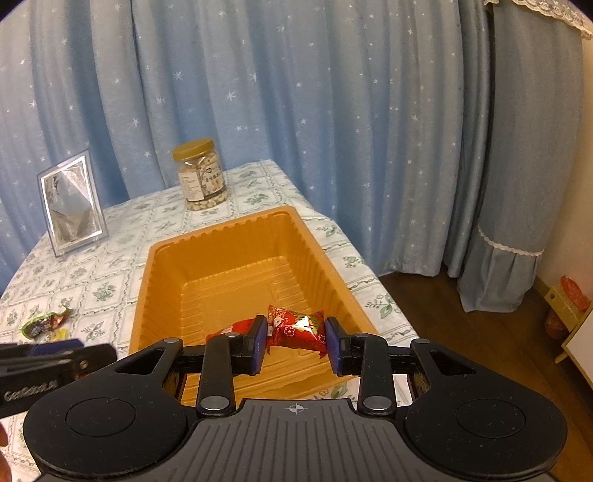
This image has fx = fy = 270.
I need to know which is nearer the camera, the surface at (385, 37) or the surface at (133, 50). Answer: The surface at (133, 50).
What's the range from the camera to the surface at (149, 221)? Answer: About 572 mm.
Is the surface at (97, 321) or is the surface at (214, 136) the farther one from the camera? Answer: The surface at (214, 136).
Find the depth of the surface at (273, 285). Answer: About 363 mm.
